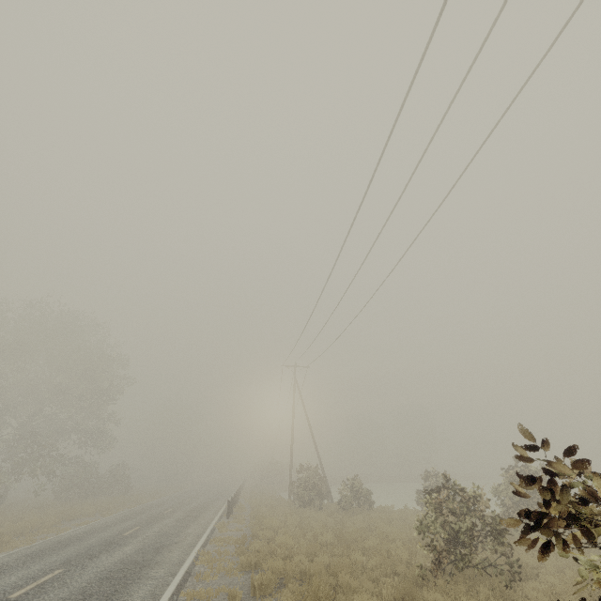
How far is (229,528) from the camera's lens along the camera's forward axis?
53.0 ft

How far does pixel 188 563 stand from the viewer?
984 centimetres

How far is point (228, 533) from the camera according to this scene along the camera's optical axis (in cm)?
1483

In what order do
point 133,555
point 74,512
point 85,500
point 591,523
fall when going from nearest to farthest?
point 591,523
point 133,555
point 74,512
point 85,500

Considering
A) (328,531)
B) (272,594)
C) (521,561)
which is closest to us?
(272,594)

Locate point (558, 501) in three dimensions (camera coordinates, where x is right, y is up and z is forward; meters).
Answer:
(1.84, -1.44, 2.15)

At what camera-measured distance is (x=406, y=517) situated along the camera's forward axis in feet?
52.4

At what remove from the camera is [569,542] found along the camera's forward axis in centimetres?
216

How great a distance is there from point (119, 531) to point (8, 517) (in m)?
11.8

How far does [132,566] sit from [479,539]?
1040cm

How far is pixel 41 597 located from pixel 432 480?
57.6 feet

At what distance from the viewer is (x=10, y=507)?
24.6 meters

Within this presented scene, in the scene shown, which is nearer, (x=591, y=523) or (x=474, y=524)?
(x=591, y=523)

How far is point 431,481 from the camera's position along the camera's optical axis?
57.1 feet

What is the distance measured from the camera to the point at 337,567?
8.21m

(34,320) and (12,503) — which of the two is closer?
(12,503)

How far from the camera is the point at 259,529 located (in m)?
14.3

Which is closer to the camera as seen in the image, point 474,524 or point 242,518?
point 474,524
